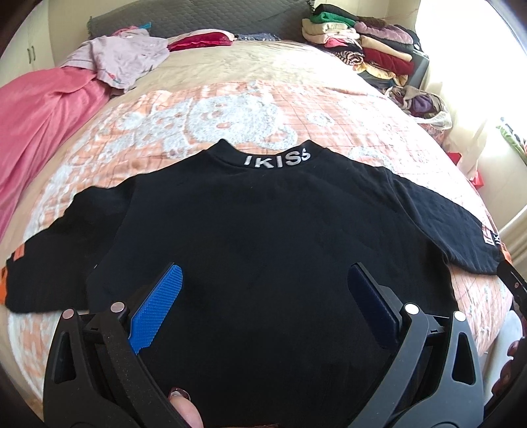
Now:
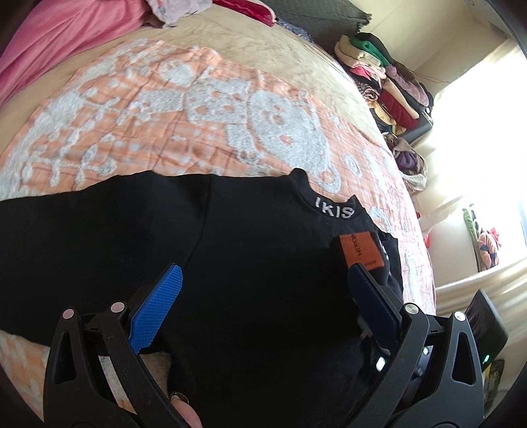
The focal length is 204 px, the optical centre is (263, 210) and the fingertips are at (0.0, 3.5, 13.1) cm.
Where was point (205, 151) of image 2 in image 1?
[141, 163]
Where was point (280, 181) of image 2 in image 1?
[197, 158]
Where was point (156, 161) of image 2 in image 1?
[109, 183]
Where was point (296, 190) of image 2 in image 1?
[216, 158]
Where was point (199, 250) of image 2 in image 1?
[121, 226]
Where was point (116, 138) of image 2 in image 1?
[88, 179]
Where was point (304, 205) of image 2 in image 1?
[229, 167]
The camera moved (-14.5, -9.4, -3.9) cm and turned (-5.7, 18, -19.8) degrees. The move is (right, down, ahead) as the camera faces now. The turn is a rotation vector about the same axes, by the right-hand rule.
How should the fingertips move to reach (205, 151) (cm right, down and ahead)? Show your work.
Same point in image 1: (141, 163)
Lens distortion: too large to triangulate
Estimated depth ≈ 22.8 cm
Right of the camera ≈ -6.8 cm
Down from the camera ≈ -6.9 cm
Offset = (right, down, depth) - fingertips = (-6.8, -6.9, 22.8) - (0.0, 3.5, 13.1) = (-6.8, -10.4, 9.7) cm
Between the fingers? no
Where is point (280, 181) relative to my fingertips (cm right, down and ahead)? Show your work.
Same point in image 1: (197, 158)
Lens distortion: small
Corrected for the turn = (197, 158) rotated by (5.7, -18, 19.8) degrees = (144, 90)
Disparity in x = 144 - 280 = -136 px
Pixels from centre = 144 - 263 = -119 px
Depth = (focal length * move right - pixels from centre * move ahead) / disparity = (204 * (-14.5) - (-119) * (-3.9)) / (-136) = (-2958 - 464.1) / (-136) = -3422.1 / (-136) = 25.2 cm
Right of the camera = (x - centre x) * depth / focal length = (280 - 263) * 25.2 / 204 = 2.1 cm
Down from the camera = (y - centre y) * depth / focal length = (181 - 210) * 25.2 / 204 = -3.6 cm
Offset = (right, down, depth) - fingertips = (2.1, -3.6, 25.2) - (0.0, 3.5, 13.1) = (2.1, -7.1, 12.1) cm
Between the fingers? no
